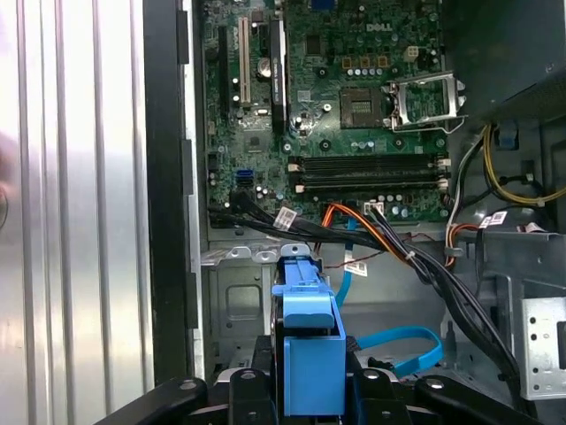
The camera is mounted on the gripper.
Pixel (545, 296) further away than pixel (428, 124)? No.
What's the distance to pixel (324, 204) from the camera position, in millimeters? 336 millimeters.
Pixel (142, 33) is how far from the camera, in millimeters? 196 millimeters.
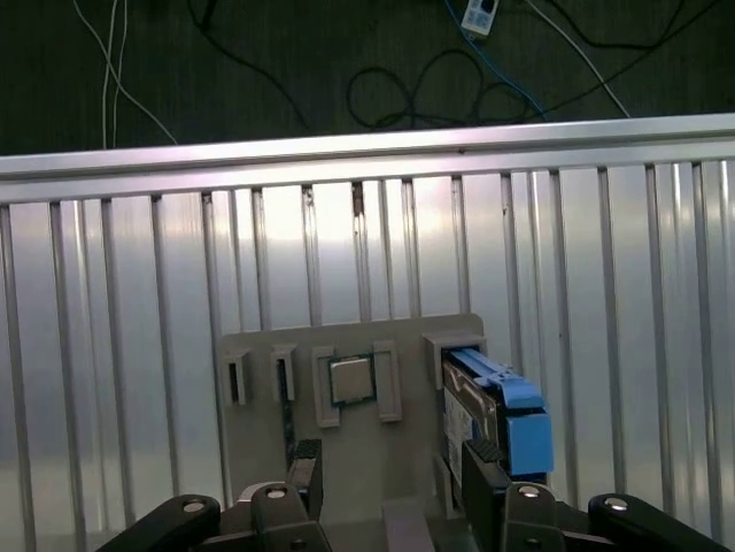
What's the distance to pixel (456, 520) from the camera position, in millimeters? 358 millimeters.
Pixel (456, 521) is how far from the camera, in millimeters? 358 millimeters.
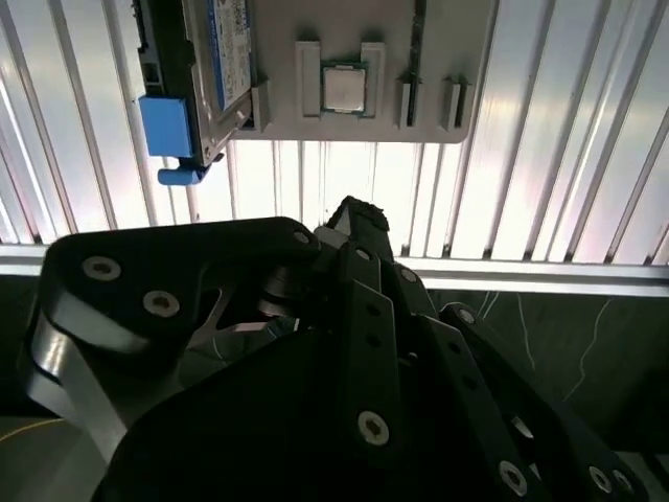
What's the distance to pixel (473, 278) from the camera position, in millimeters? 415 millimeters.
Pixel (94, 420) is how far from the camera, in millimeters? 67 millimeters.
